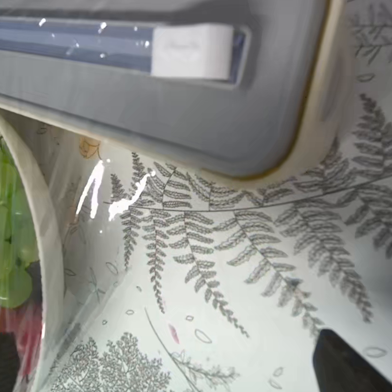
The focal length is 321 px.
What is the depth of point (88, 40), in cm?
9.9
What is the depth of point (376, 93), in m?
0.111
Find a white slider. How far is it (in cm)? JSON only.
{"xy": [193, 50], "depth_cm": 7.6}
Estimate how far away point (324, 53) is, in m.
0.068
